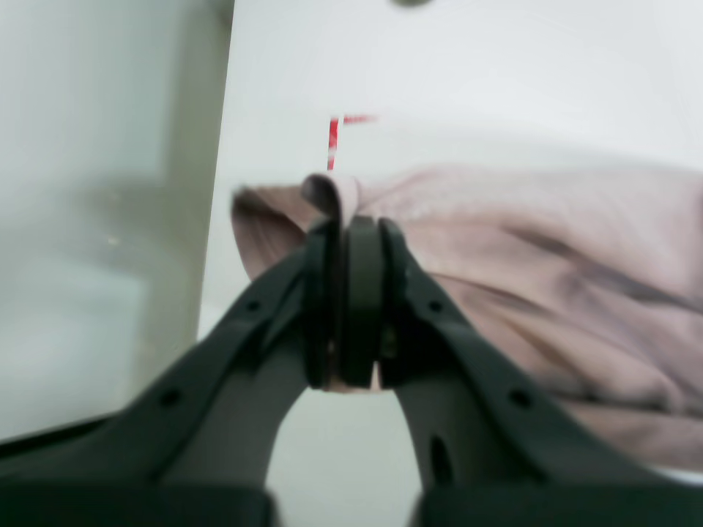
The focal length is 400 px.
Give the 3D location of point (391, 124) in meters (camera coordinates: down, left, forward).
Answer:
(-0.139, -0.040, 0.399)

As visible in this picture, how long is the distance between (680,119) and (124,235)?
0.606 meters

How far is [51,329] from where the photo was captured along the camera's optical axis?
18.32 inches

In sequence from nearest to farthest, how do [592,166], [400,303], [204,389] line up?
[204,389] < [400,303] < [592,166]

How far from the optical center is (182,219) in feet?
1.949

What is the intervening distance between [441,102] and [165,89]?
40.2 cm

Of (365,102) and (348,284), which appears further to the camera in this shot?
(365,102)

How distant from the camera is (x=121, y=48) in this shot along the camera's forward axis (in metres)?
0.509

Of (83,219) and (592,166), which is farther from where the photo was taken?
(83,219)

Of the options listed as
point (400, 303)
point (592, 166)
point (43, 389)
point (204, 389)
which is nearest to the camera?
point (204, 389)

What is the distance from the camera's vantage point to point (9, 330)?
0.427 m

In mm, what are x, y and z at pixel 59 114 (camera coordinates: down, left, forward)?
(-170, 332, 450)

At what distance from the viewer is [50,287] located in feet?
1.502

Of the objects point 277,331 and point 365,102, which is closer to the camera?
point 277,331

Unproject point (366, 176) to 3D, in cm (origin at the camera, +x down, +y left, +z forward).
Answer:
(-8.7, -1.5, 40.0)

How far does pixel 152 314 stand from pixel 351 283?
56.6 centimetres

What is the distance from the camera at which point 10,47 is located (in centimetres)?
40.5

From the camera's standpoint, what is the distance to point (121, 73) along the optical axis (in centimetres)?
51.1

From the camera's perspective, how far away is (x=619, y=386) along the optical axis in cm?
26.5

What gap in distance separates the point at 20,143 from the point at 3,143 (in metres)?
0.015

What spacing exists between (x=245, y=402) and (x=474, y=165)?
1.110 ft

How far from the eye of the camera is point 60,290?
0.467 m

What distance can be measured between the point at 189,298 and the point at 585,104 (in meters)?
0.569
